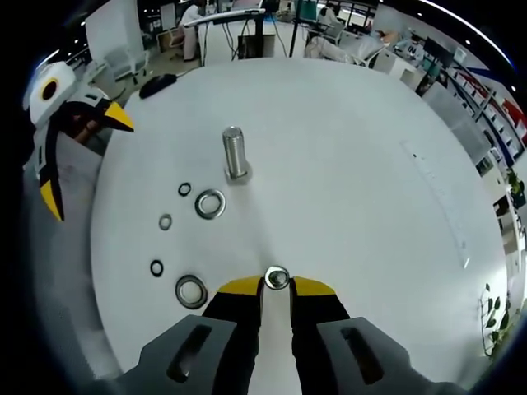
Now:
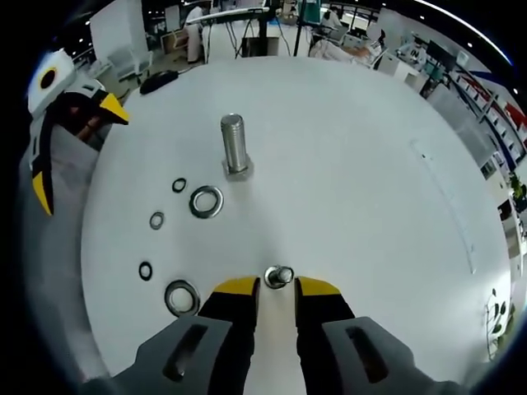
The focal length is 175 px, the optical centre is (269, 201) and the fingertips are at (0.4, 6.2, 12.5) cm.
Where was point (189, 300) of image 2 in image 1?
[198, 293]
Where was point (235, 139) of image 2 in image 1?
[235, 149]
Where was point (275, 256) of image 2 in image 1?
[274, 255]
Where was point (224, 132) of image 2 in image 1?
[225, 143]
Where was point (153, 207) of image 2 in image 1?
[160, 210]
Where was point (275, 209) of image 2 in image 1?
[272, 210]
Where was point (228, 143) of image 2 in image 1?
[229, 152]
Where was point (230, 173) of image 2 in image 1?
[231, 178]
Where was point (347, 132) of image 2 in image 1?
[340, 135]
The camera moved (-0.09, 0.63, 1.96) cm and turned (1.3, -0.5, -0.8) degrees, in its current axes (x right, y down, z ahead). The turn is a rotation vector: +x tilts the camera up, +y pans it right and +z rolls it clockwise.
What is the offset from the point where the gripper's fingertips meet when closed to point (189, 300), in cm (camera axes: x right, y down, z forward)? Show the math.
Same point in image 1: (198, 293)
Lens distortion: too large to triangulate
Estimated depth: about 12.0 cm
Right of the camera: about -6.9 cm
Down from the camera: about 8.5 cm
Offset = (right, down, depth) - fingertips = (-6.9, 8.5, 12.0) - (0.4, 6.2, 12.5) = (-7.3, 2.3, -0.5) cm
Between the fingers? no
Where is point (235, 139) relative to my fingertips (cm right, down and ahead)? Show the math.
Same point in image 1: (235, 149)
Lens distortion: too large to triangulate
Estimated depth: about 13.4 cm
Right of the camera: about -2.8 cm
Down from the camera: about -5.0 cm
Offset = (right, down, depth) - fingertips = (-2.8, -5.0, 13.4) - (0.4, 6.2, 12.5) = (-3.2, -11.2, 0.9) cm
Between the fingers? no
